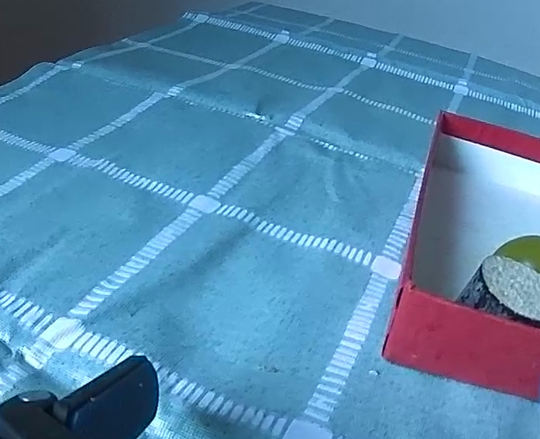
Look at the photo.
The scene depth at the surface at 401,209 is 298 millimeters.
The camera sees the surface at 520,267 at a depth of 202 millimeters.
From where the picture was taken, the surface at 109,208 is about 260 millimeters away.
The surface at 533,256 appears at a camera distance of 210 millimeters.
Looking at the surface at 237,424 and the surface at 483,138, the one further back is the surface at 483,138.
From the viewpoint of this photo, the surface at 475,378 is 189 millimeters away.
